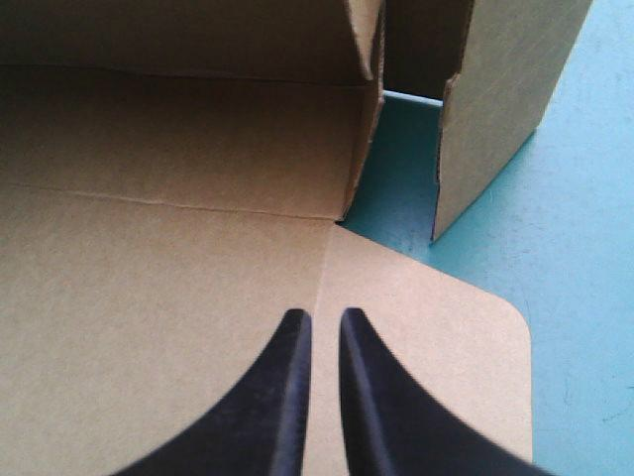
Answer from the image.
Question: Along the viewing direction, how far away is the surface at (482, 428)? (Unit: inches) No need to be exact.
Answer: 8 in.

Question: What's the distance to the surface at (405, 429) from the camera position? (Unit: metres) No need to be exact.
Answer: 0.07 m.

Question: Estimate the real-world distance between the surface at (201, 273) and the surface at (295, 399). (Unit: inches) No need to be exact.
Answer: 7 in.

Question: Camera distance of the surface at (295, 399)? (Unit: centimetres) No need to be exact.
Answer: 8 cm.

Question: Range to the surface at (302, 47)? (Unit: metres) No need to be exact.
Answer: 0.26 m.

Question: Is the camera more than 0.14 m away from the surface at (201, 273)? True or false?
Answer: True.

